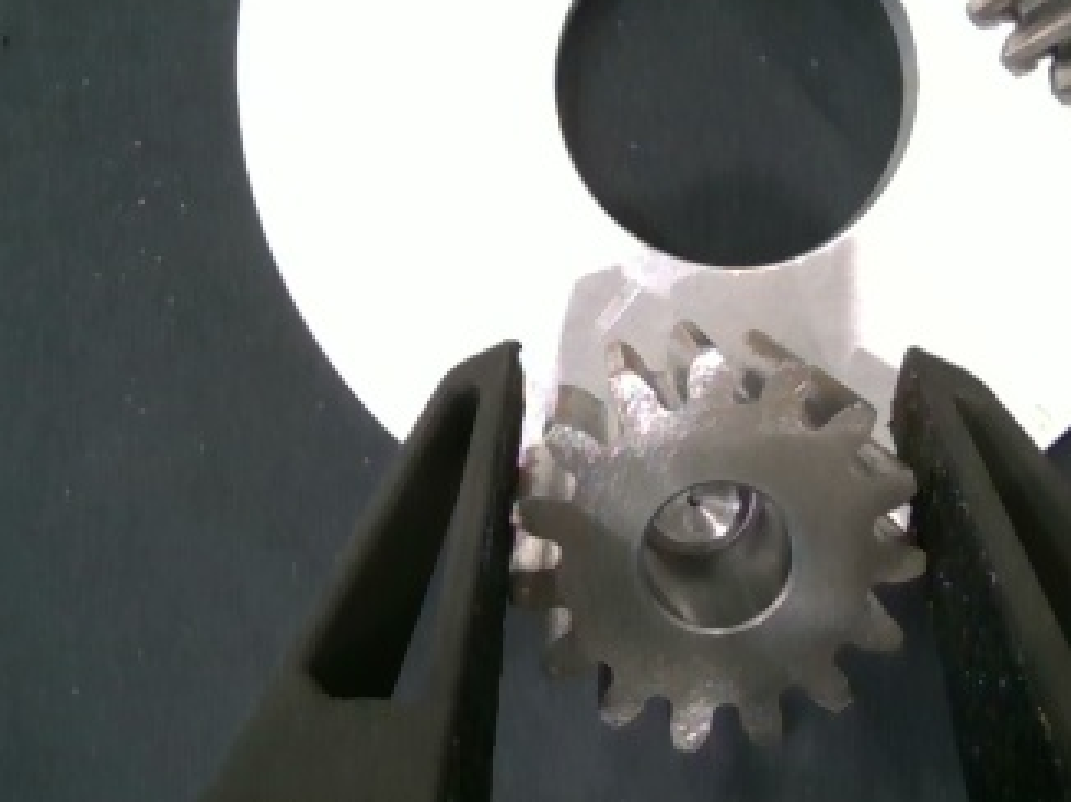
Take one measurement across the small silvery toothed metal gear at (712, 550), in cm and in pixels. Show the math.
Physical span ≈ 3.8 cm
Edge pixels: (665, 699), (777, 348)
Span in pixels = √((777 − 665)² + (699 − 348)²) = 368 px
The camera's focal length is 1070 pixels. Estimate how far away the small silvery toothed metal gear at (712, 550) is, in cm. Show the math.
Depth = focal length × physical span / span in pixels = 1070 × 3.8 / 368 = 11.0 cm
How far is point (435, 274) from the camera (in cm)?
15.1
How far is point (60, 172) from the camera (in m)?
0.154
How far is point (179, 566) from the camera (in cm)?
16.1
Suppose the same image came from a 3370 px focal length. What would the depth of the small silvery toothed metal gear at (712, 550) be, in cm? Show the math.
Depth = focal length × physical span / span in pixels = 3370 × 3.8 / 368 = 34.8 cm
